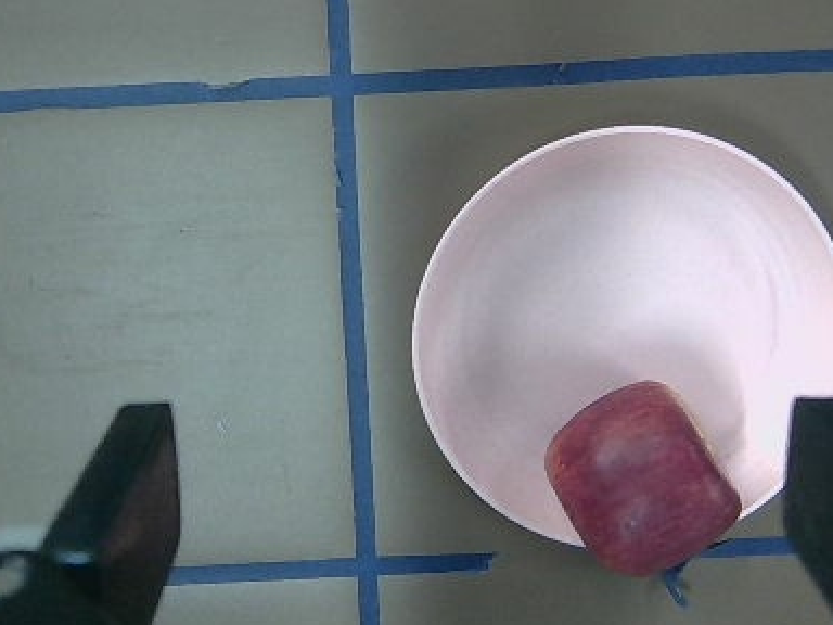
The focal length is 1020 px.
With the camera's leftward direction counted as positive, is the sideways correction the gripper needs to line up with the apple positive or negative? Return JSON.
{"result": "negative"}
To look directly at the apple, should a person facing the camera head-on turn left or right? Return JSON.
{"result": "left"}
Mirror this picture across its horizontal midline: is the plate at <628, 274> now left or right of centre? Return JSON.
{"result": "right"}
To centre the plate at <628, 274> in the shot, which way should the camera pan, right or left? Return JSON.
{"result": "right"}
